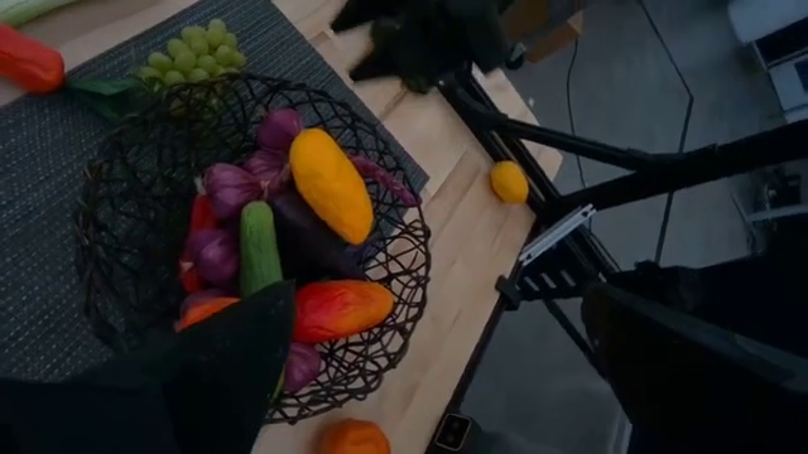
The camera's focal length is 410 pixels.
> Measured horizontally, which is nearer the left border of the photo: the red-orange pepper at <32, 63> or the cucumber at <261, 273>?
The red-orange pepper.
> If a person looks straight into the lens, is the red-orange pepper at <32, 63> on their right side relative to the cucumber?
Yes.
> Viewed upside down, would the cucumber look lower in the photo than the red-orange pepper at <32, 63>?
No.
